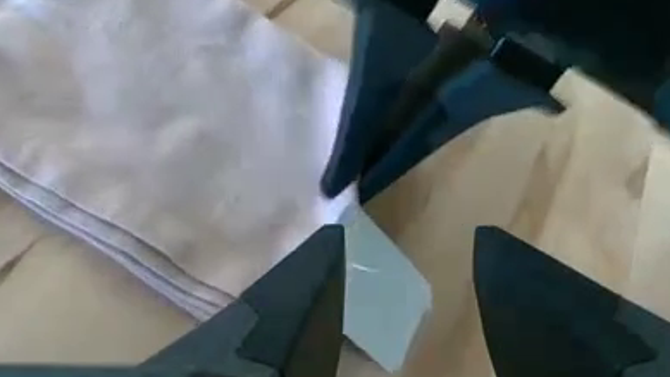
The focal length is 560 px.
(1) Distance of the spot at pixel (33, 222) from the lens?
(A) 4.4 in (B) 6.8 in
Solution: (B)
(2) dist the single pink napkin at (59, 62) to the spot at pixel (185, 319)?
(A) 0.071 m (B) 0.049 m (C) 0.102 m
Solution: (C)
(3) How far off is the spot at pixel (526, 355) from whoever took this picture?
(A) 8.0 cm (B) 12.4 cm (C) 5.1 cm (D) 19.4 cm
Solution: (A)
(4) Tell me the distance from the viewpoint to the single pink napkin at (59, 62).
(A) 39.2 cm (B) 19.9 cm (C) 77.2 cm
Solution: (B)
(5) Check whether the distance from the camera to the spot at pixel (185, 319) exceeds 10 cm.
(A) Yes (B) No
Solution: (A)
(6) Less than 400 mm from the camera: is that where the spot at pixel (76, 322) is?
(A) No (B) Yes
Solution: (B)
